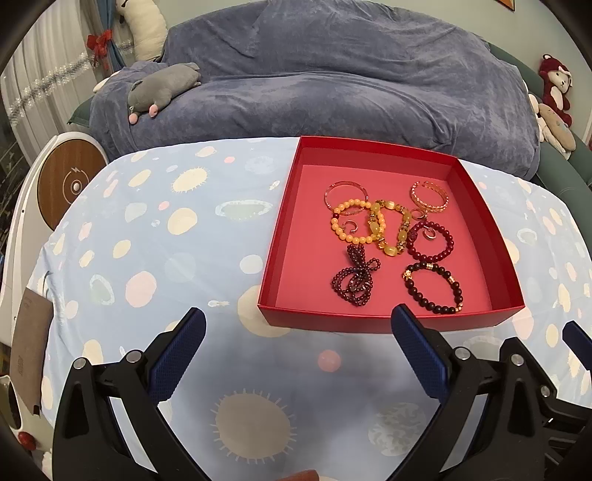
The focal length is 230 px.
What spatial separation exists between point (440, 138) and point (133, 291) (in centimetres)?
96.7

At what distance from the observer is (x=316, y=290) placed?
0.678 feet

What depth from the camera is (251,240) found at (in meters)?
0.248

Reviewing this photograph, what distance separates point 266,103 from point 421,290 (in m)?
0.777

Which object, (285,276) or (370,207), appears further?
(370,207)

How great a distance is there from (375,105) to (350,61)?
417mm

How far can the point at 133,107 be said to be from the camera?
2.348 feet

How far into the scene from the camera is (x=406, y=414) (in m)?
0.130

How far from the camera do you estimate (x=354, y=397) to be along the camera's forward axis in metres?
0.146

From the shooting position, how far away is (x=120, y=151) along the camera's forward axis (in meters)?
0.794

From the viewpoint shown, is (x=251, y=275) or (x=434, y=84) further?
(x=434, y=84)

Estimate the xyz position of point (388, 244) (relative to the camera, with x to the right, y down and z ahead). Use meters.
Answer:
(0.101, 0.005, 0.234)

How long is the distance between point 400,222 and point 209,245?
0.226 metres

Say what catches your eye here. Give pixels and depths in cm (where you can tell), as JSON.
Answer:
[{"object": "bunched purple strand", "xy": [352, 283]}, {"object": "shallow red tray", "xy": [285, 222]}, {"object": "grey plush", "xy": [163, 87], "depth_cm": 71.9}, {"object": "cloth-covered table", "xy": [148, 241], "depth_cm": 25.5}, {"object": "gold cuff", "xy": [429, 202], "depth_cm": 27.2}, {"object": "thin pink bangle", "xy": [346, 185]}]

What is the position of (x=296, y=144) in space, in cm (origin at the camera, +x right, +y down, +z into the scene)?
(0.0, -16.7, 37.3)

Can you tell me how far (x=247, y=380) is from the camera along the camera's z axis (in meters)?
0.159

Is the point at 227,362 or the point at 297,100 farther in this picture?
the point at 297,100

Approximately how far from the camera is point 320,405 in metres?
0.144
